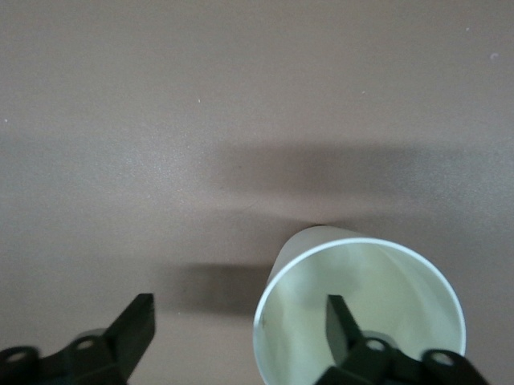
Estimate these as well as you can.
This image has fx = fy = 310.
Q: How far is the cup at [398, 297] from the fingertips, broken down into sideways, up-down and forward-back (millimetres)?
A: Right 87mm / up 6mm / forward 8mm
